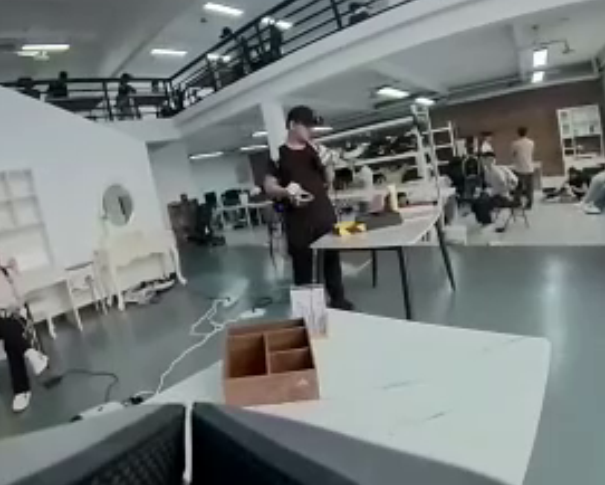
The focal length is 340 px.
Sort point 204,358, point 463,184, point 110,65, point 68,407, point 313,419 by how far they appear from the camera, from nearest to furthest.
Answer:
point 313,419 < point 68,407 < point 204,358 < point 463,184 < point 110,65

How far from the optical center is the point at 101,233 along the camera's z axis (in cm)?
357.7

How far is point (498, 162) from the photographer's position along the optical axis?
5.26 metres

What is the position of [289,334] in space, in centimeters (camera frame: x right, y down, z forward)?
(-2.5, 20.5, 75.4)

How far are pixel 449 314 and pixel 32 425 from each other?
2993 mm

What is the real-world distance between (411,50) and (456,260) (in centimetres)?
246.1

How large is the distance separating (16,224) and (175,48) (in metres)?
5.46

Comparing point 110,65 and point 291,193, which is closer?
point 291,193

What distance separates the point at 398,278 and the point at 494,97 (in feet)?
12.27

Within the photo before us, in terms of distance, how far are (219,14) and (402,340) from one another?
7256 mm

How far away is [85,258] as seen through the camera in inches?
133.05

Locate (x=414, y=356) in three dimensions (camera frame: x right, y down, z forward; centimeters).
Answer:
(26.4, 25.7, 78.2)

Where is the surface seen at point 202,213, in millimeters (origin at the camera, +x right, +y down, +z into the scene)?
(-1721, -515, 5675)

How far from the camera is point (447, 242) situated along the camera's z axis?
4573mm

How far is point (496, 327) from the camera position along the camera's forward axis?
228.7 centimetres

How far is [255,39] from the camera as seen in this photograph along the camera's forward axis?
16.743ft

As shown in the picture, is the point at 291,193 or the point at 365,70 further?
the point at 365,70

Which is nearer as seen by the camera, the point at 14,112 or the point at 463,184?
the point at 14,112

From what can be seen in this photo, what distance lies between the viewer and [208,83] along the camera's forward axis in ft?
18.36

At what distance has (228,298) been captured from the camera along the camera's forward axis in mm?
3469

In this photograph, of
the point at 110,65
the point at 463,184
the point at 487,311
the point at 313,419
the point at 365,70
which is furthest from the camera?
the point at 110,65

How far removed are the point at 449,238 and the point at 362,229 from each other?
282.7cm

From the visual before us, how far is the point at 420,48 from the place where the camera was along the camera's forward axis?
12.585 ft
